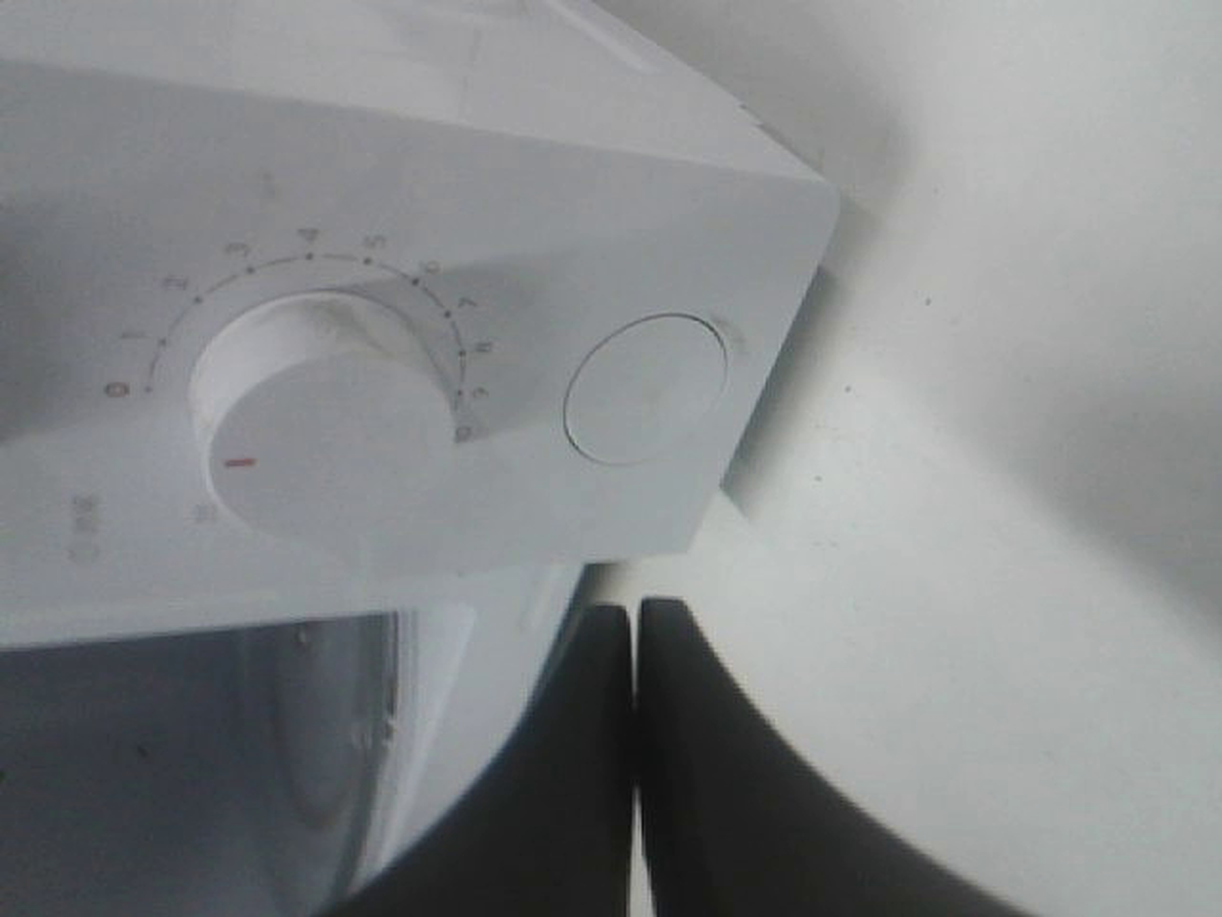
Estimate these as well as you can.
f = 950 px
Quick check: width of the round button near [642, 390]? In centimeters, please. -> About 3.4 cm.
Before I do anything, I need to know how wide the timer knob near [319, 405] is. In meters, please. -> About 0.035 m.
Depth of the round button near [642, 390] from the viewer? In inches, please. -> About 7.1 in.
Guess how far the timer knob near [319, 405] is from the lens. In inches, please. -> About 5.4 in.
